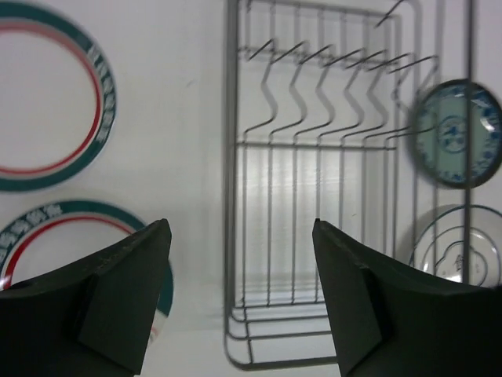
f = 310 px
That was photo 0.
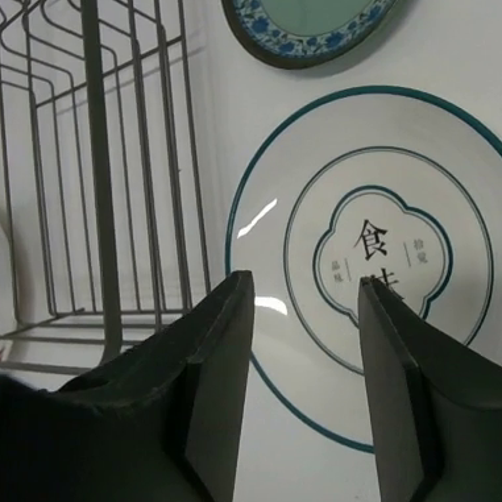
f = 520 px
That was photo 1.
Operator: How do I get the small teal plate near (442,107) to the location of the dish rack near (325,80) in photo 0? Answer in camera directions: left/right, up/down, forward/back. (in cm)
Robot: left: 17.1 cm; up: 2.5 cm; back: 3.4 cm
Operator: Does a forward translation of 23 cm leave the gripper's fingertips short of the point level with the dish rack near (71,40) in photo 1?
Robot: yes
